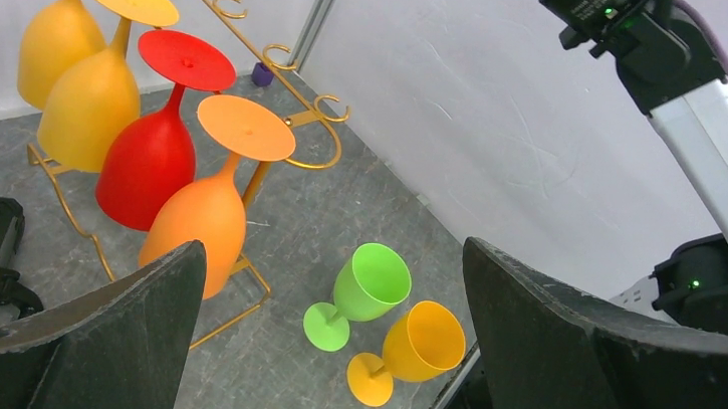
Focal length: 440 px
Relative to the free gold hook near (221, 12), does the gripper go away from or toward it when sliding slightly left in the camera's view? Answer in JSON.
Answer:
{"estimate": "toward"}
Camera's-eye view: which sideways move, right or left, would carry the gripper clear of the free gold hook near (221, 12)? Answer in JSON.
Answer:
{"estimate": "right"}
